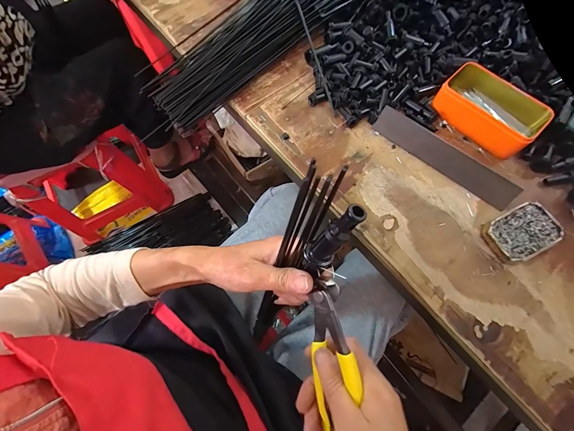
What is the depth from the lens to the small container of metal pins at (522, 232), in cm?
37.0
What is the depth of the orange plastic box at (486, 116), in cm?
42.1
